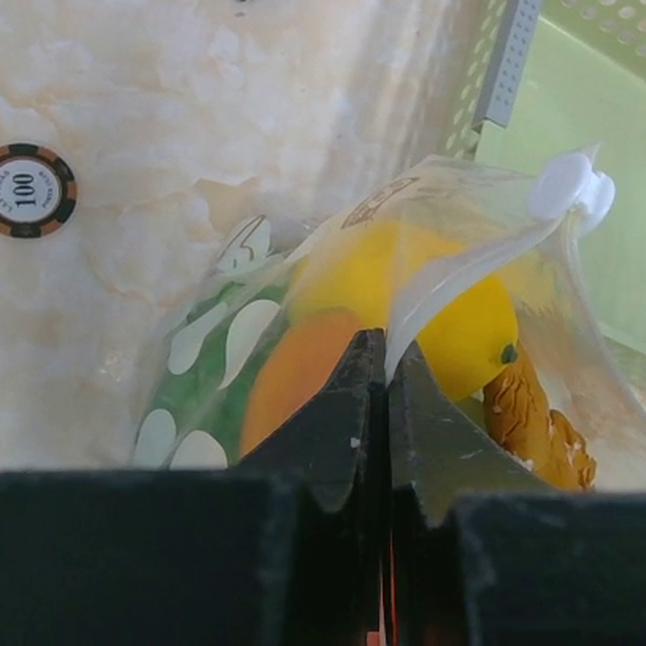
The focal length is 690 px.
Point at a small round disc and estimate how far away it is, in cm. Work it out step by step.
Location: (24, 186)
Endpoints: (23, 143), (23, 237)
Size in the image = 237 − 143 = 94 px
Physical size ≈ 3.9 cm
Depth = focal length × physical size / size in the image = 690 × 3.9 / 94 = 28.6 cm
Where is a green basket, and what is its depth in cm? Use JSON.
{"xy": [618, 35], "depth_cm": 41.5}
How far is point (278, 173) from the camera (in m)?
0.33
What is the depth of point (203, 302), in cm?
29.8
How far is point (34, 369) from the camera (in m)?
0.27
